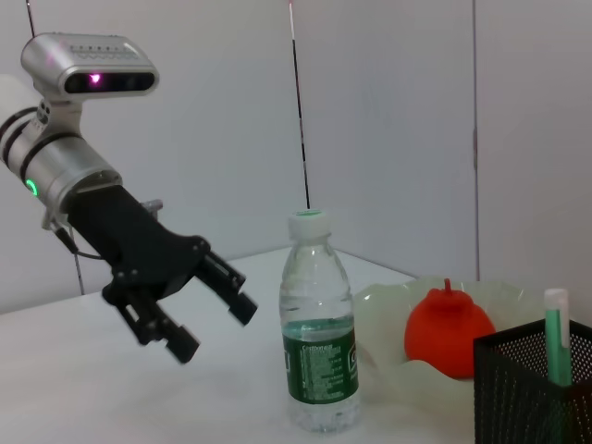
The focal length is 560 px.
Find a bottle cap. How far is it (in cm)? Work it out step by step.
Location: (309, 224)
Opposite edges: (288, 227), (328, 221)
Size in the image = √((328 - 288)² + (227 - 221)²) = 40 px
Real size ≈ 3.1 cm
Distance from the camera = focal length · real size / size in the image = 560 · 3.1 / 40 = 43.4 cm
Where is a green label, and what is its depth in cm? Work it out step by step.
Location: (321, 369)
Opposite edges: (287, 371), (356, 365)
Size in the image = √((356 - 287)² + (371 - 365)²) = 69 px
Real size ≈ 5.5 cm
Distance from the camera = focal length · real size / size in the image = 560 · 5.5 / 69 = 44.6 cm
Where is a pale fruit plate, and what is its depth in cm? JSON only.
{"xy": [393, 378], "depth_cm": 46.4}
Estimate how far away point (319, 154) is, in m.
0.96
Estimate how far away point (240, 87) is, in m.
0.93
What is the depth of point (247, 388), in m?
0.54
